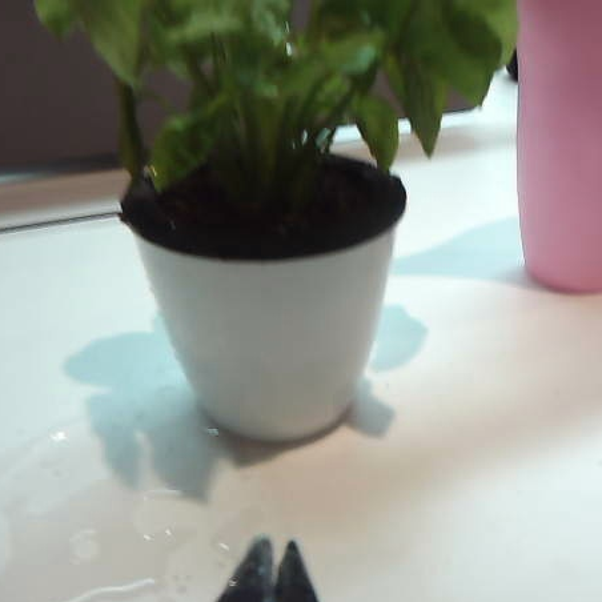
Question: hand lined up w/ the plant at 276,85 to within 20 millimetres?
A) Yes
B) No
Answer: B

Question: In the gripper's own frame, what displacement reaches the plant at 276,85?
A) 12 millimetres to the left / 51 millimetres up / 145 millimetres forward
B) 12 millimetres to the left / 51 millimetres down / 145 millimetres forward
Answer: A

